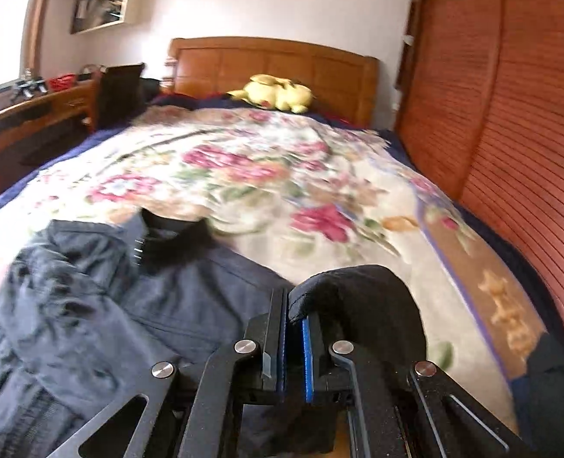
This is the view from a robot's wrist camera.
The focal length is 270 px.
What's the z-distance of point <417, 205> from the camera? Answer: Approximately 60.9 cm.
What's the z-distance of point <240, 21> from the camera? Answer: Approximately 134.9 cm.
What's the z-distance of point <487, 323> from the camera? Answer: Approximately 32.5 cm.
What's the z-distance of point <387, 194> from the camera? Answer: Approximately 68.0 cm.
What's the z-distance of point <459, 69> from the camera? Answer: Approximately 74.3 cm.
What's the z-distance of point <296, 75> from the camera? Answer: Approximately 146.9 cm.
